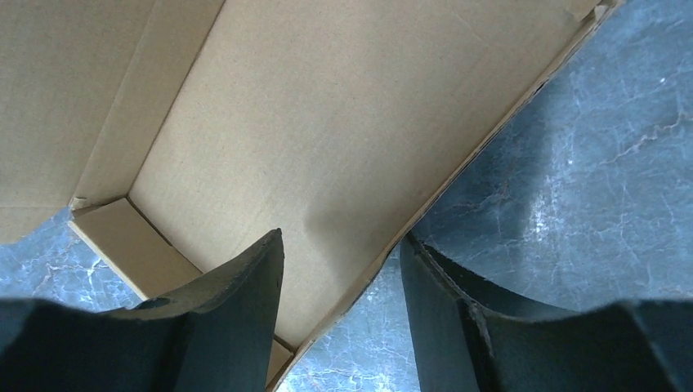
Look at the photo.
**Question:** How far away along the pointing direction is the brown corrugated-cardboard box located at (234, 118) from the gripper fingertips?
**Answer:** ~57 mm.

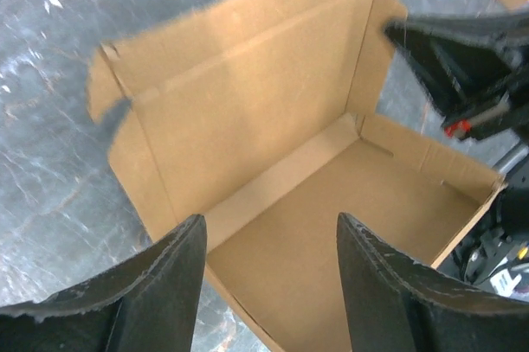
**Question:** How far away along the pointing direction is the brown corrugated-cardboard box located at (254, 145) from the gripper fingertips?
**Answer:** ~113 mm.

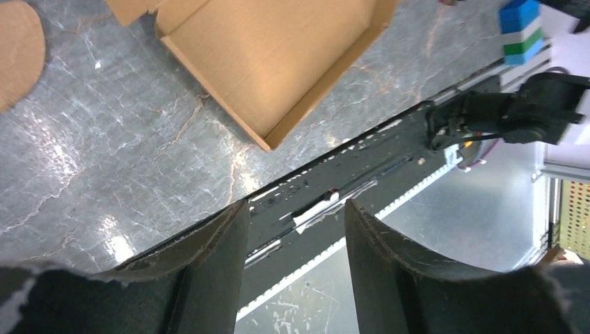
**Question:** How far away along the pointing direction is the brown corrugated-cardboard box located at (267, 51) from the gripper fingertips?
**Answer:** ~200 mm.

